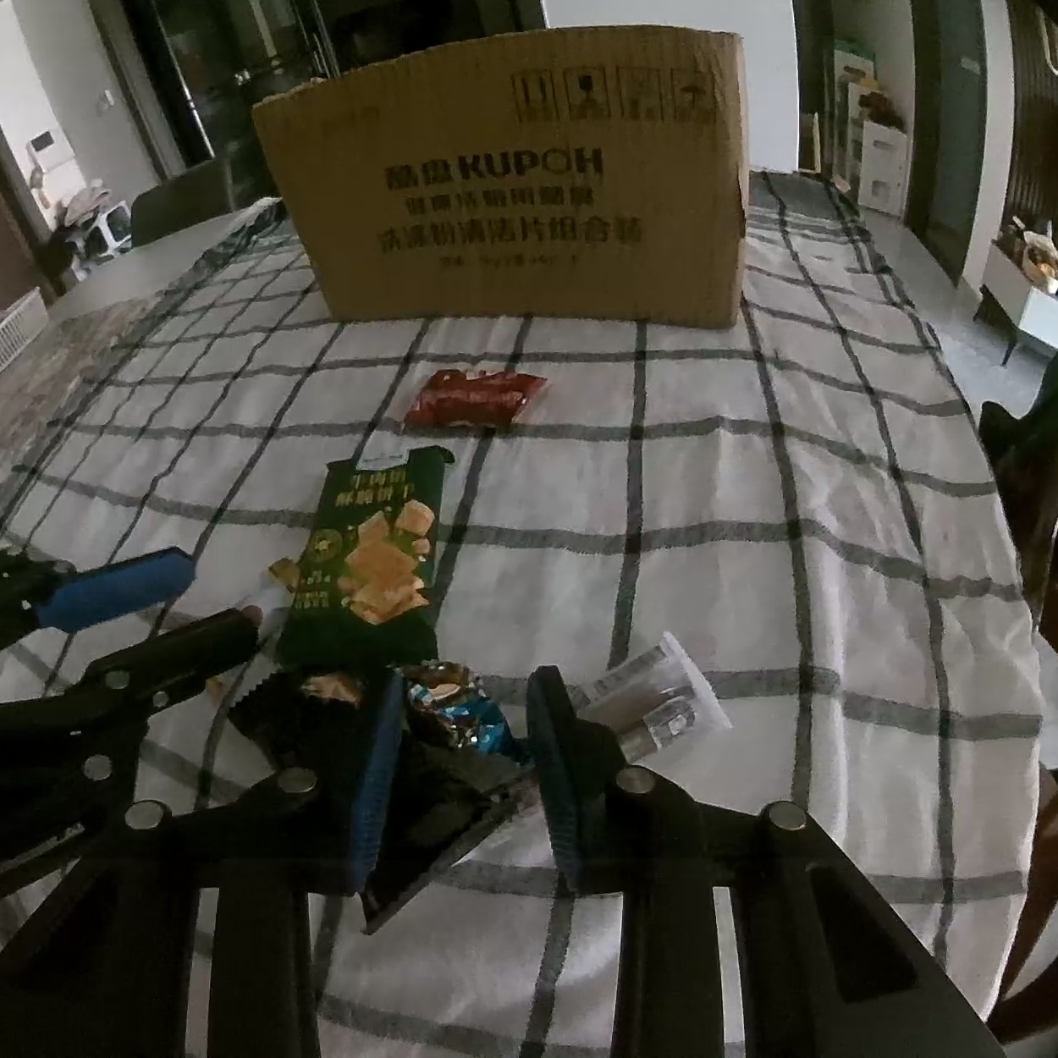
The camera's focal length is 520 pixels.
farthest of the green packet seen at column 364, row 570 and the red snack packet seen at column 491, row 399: The red snack packet.
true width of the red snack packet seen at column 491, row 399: 2 centimeters.
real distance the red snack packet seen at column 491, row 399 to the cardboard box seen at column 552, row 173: 11 centimeters.
